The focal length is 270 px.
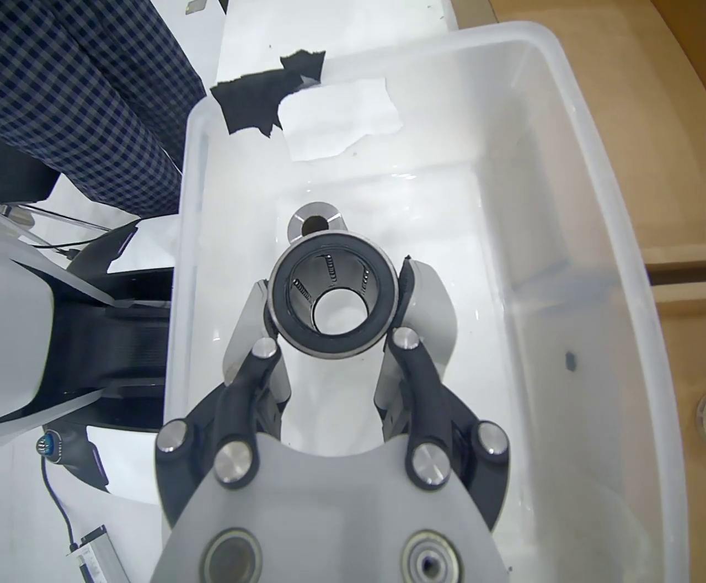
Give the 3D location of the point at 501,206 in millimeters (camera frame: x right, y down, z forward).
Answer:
(111, -52, 177)

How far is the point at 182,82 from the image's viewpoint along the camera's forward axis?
1.800ft

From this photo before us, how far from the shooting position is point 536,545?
143 mm

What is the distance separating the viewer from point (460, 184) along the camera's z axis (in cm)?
20.3

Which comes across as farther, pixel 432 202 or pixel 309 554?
pixel 432 202

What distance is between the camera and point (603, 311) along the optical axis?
0.096 metres

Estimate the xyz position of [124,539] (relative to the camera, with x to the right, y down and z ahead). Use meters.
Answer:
(-0.684, 0.816, 0.740)

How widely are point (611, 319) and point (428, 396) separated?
8.4cm

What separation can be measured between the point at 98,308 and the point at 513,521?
2.349 feet

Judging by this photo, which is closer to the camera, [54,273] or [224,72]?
[224,72]

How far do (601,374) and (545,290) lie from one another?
1.95 inches

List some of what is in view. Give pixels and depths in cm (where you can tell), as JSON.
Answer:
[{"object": "small metal bushing", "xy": [316, 221], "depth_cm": 17.0}, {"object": "clear plastic bin", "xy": [585, 137]}, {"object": "cylindrical bearing", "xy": [310, 276]}, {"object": "torn white paper label", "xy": [336, 118], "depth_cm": 16.0}]

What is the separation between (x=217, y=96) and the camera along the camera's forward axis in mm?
144

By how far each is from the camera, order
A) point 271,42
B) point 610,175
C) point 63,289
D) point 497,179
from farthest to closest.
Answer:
point 63,289 > point 271,42 > point 497,179 > point 610,175

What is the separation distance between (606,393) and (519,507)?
4.43 inches

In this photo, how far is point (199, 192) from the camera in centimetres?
14.5

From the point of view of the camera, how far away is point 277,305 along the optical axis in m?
0.104

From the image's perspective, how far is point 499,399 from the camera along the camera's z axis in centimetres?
16.8
